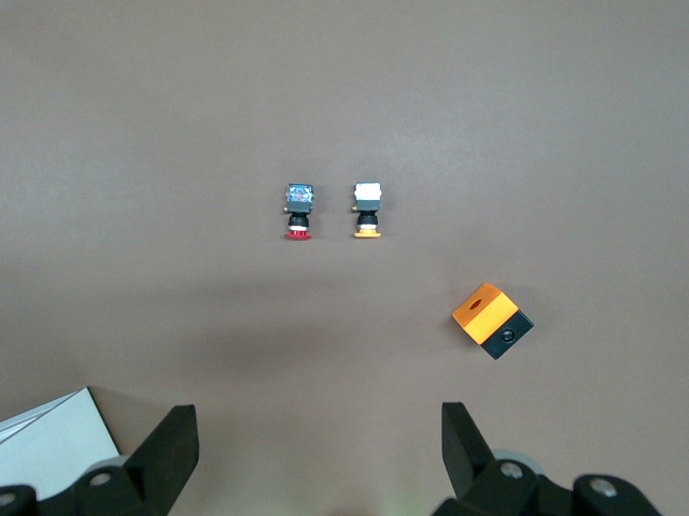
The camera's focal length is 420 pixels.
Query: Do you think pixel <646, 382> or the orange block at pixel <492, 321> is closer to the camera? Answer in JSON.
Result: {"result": "orange block at pixel <492, 321>"}
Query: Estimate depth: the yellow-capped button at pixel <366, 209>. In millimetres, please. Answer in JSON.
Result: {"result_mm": 584}
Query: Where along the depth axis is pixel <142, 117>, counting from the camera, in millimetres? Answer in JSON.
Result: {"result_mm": 602}
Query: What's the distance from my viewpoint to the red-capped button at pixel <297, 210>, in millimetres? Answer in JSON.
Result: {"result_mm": 588}
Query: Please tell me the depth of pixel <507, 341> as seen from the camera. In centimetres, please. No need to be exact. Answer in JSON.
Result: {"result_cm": 56}
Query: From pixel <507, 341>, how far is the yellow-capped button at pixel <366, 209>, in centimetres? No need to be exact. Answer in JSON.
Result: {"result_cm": 26}
